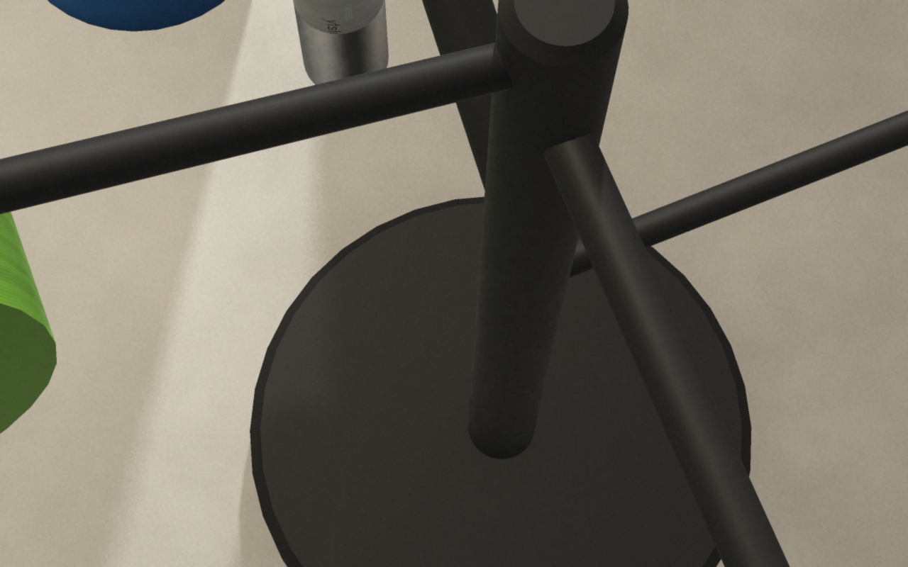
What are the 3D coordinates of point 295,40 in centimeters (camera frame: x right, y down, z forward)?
(-4.5, -7.0, 49.3)

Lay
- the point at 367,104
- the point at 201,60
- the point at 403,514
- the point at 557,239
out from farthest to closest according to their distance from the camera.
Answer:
1. the point at 201,60
2. the point at 403,514
3. the point at 557,239
4. the point at 367,104

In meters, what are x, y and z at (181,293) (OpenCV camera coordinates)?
(-0.074, 0.003, 0.468)

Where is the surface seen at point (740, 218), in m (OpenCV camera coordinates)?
(0.079, -0.018, 0.477)

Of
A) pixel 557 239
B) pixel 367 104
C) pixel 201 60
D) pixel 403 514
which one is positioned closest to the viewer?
pixel 367 104

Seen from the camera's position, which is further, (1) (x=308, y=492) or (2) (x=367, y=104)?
(1) (x=308, y=492)

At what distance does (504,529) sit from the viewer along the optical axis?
434 millimetres

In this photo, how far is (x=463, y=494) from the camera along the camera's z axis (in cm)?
43.7

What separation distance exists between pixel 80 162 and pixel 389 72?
0.042 meters

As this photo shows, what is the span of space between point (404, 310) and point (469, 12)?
0.170m

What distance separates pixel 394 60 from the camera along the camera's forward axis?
49.1 centimetres

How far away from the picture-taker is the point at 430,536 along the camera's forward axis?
1.423 ft

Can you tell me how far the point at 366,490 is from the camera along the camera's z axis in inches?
17.21

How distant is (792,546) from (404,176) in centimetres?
14.5

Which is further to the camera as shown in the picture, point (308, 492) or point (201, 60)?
point (201, 60)

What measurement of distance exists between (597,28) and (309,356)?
0.238 metres

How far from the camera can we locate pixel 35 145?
0.482 meters

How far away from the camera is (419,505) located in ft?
1.431

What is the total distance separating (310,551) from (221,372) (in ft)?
0.192

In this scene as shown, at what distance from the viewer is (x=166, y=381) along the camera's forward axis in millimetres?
460

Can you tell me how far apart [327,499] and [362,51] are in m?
0.115

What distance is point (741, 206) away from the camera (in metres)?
0.329

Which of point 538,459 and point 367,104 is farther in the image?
point 538,459
